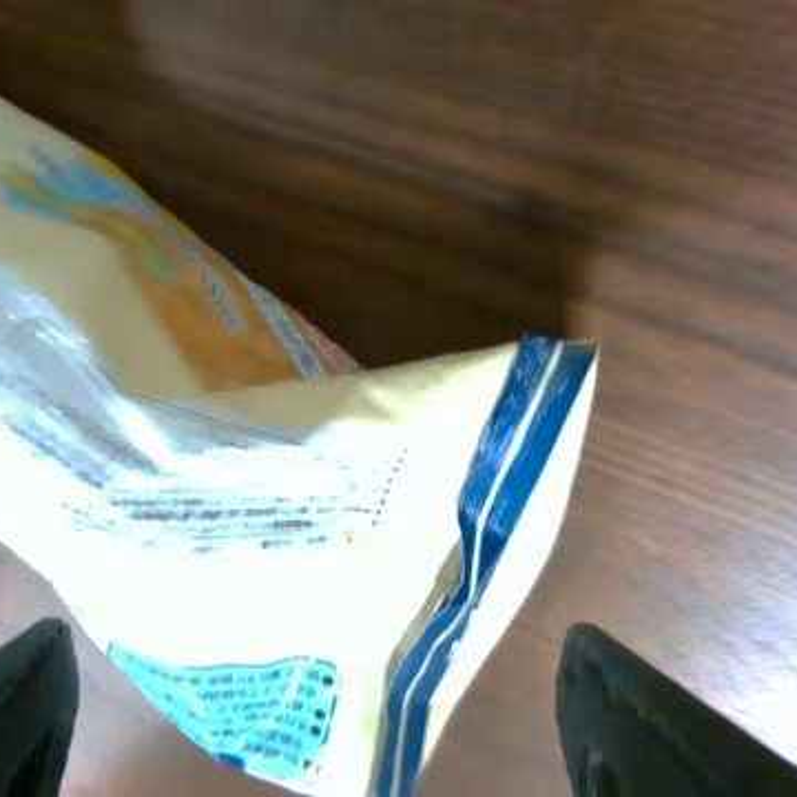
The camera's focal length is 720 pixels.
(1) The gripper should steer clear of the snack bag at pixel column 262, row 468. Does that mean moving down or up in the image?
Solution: Down.
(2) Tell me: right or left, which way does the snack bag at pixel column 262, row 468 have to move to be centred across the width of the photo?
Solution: Right.
